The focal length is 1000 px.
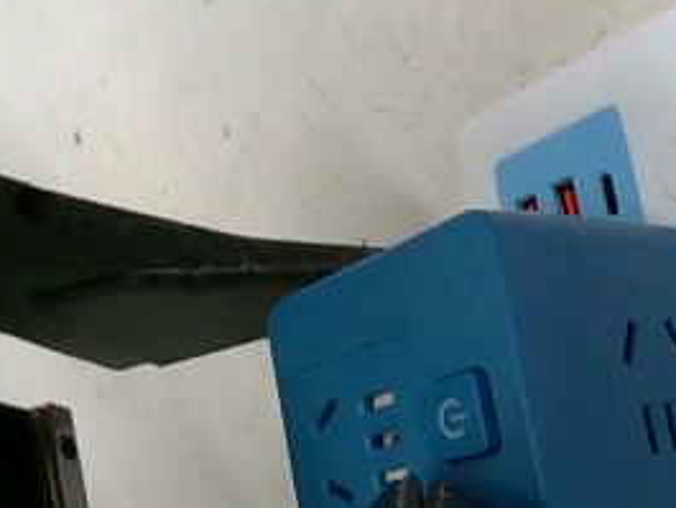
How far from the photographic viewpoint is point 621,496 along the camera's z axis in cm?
14.4

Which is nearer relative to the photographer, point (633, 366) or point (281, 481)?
point (633, 366)

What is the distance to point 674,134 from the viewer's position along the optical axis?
0.187 m

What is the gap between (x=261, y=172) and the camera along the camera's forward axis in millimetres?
341

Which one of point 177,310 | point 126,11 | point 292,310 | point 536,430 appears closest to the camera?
point 536,430

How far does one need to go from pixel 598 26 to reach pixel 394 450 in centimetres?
13.0

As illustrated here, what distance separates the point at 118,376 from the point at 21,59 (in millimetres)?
162

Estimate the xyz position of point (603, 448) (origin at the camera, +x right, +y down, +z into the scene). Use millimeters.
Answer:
(40, 29, 144)

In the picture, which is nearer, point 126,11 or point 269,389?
point 269,389

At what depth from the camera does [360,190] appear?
0.302m

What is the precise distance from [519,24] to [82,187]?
235mm

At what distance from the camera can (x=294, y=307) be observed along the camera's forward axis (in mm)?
177

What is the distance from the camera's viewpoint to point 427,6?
28.4cm

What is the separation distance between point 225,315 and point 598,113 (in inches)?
3.42

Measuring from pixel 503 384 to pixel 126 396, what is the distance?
289mm

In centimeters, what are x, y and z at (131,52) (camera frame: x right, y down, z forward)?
(-7.7, -7.5, 40.8)

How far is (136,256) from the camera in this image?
7.56 inches

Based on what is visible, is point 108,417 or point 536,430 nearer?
point 536,430

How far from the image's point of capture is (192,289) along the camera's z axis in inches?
7.81

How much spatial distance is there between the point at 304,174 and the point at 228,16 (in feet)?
0.230

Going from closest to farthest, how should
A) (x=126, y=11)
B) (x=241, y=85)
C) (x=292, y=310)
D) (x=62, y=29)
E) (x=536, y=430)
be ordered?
1. (x=536, y=430)
2. (x=292, y=310)
3. (x=241, y=85)
4. (x=126, y=11)
5. (x=62, y=29)

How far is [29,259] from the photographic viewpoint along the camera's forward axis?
0.181 meters

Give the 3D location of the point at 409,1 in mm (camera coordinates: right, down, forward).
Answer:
(21, -69, 289)
